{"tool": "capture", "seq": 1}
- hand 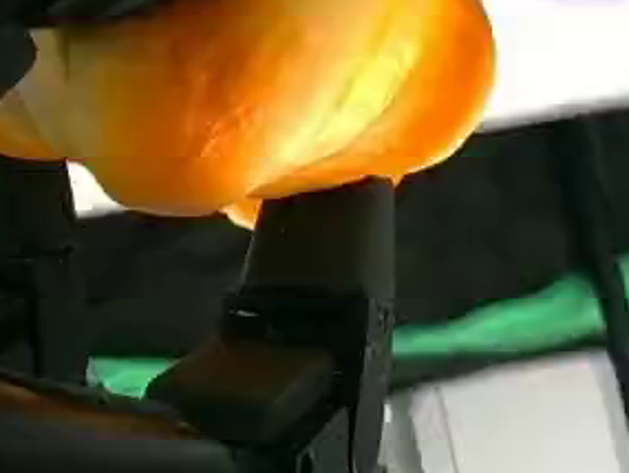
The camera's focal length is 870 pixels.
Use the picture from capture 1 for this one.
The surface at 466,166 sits 75.9 cm from the camera.
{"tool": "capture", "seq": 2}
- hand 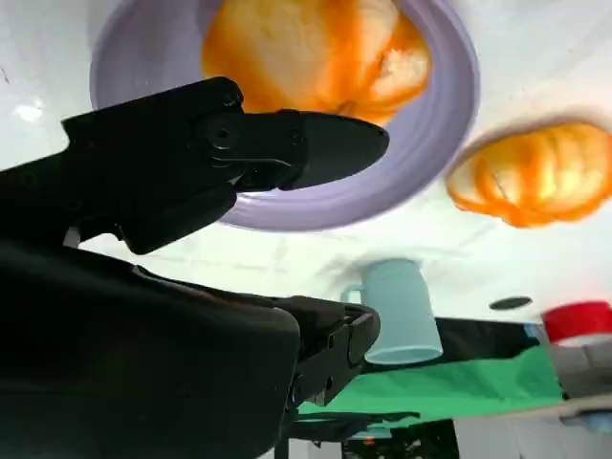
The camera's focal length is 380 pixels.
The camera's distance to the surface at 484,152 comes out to 24.2 cm.
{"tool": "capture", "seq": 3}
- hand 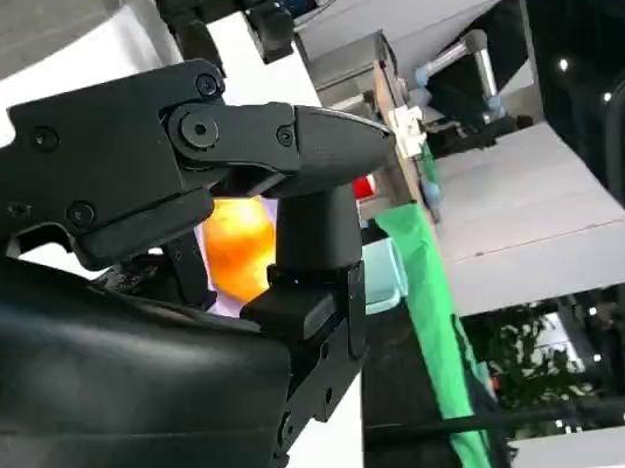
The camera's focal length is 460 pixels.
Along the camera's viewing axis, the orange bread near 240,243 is 30.0 cm out.
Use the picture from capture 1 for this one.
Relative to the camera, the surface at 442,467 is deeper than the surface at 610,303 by 125.2 cm.
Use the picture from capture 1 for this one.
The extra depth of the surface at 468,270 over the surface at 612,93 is 24.9 cm.
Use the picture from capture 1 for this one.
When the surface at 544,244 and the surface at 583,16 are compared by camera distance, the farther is the surface at 544,244.
